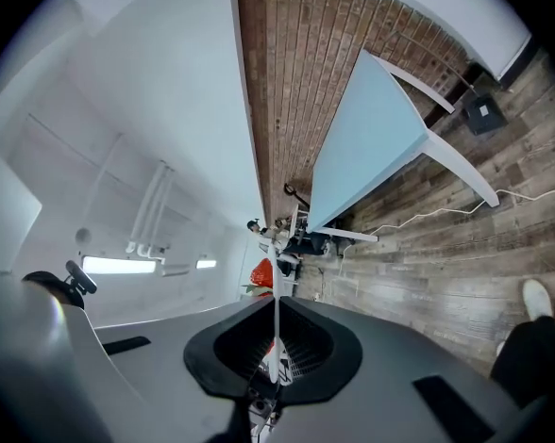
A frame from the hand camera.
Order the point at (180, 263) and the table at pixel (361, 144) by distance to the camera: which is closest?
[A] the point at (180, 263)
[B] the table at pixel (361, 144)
B
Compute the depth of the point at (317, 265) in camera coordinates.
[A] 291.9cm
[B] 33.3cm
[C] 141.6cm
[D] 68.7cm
A
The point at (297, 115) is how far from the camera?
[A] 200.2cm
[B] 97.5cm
B
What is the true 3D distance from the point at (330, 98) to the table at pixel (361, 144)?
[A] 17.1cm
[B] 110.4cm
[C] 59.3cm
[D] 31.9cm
C
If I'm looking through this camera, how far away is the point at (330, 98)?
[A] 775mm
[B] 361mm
A
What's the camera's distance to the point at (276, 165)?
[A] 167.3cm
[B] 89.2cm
A
